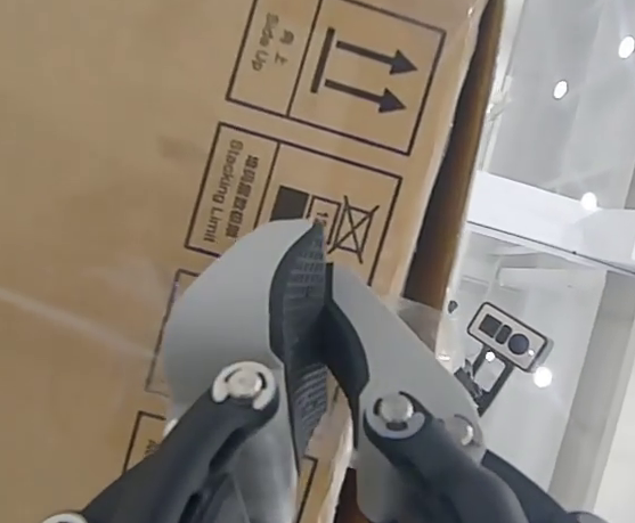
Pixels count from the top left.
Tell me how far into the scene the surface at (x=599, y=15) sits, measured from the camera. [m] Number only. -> 7.87
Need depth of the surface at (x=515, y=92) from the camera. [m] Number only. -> 8.12
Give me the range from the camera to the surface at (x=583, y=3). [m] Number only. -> 7.99
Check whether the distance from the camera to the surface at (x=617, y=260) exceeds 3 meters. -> yep
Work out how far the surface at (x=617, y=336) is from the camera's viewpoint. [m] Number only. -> 7.41
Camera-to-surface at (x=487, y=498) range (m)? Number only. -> 0.07
